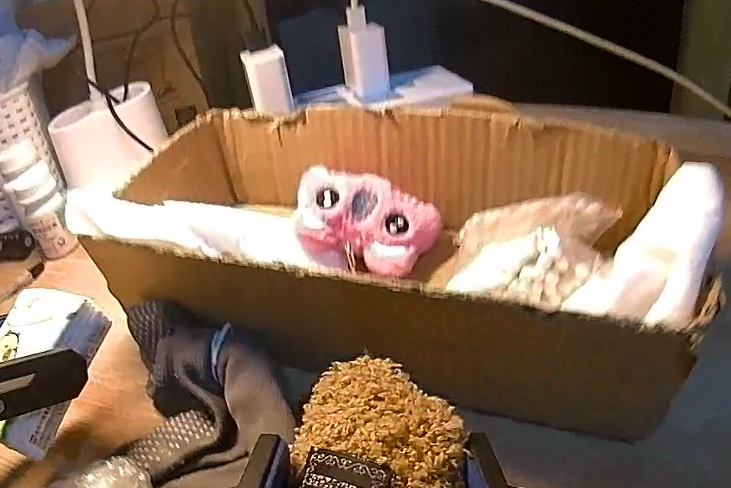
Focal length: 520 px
If the camera turned away from the cardboard box at (561, 370) by mistake, from which edge of the view would the cardboard box at (561, 370) leave, left or right?
Answer: right
Which half of a non-mirrored copy of this photo contains the part of the cardboard box at (561, 370), right or left?
Answer: right
